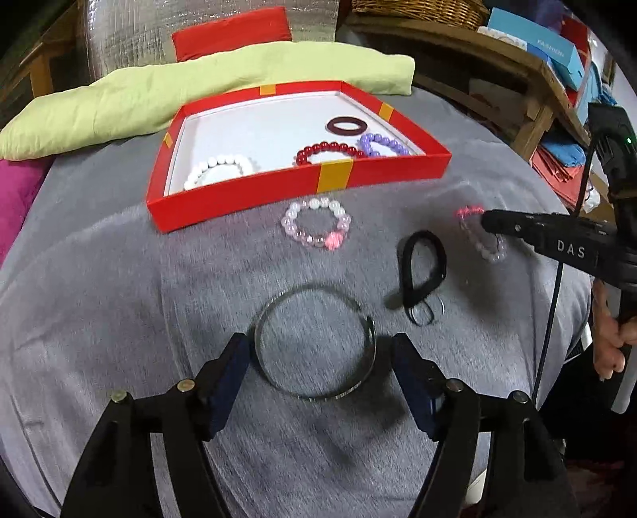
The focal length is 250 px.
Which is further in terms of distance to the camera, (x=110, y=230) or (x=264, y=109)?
(x=264, y=109)

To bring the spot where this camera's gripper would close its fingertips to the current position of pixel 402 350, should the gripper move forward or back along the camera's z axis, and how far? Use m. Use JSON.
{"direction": "back", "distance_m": 0.030}

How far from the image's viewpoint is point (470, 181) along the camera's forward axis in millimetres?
218

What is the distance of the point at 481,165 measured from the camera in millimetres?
254

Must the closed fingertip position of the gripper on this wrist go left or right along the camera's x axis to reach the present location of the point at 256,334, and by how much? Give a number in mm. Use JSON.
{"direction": "left", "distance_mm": 32}

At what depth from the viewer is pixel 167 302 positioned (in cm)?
12.5

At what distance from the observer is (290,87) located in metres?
0.30

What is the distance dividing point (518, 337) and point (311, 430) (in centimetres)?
14.9

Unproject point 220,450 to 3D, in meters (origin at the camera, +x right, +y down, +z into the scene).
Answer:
(-0.047, 0.085, 0.087)

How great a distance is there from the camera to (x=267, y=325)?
12.3 cm

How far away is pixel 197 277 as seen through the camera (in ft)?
0.44

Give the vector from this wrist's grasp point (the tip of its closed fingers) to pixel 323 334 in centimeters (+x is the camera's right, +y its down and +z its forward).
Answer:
(0.3, -0.3, -0.8)

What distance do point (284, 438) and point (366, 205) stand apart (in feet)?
0.52

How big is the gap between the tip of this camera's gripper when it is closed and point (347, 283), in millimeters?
35

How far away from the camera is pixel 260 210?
0.17 metres

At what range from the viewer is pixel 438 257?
153 millimetres

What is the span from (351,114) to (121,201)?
299 mm

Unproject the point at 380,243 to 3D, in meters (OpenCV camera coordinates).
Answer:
(0.040, -0.020, 0.155)

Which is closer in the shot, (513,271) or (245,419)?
(245,419)

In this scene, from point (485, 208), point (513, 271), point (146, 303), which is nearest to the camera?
point (146, 303)

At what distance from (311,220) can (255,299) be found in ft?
0.22

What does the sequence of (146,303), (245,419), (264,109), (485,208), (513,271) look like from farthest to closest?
(264,109), (485,208), (513,271), (146,303), (245,419)

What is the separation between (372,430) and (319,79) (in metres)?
0.47

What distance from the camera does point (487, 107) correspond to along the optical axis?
50.3cm

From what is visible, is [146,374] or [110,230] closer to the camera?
[146,374]

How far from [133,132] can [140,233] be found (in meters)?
0.26

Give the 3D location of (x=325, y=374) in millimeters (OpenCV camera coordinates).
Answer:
(4, 50, 113)
